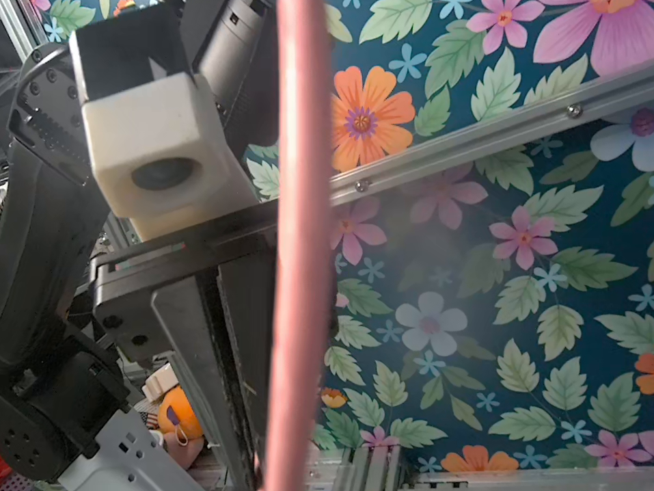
Depth reading at the spot at pixel (610,249) in inches?
=> Its depth is about 21.4 inches.
distance camera the spot at pixel (482,120)
(Unit: inches)
=> I'd say 20.3 inches.
From the camera's viewpoint, is the spot at pixel (52,472) closer in than the spot at pixel (128,96)? Return a boolean.
=> false
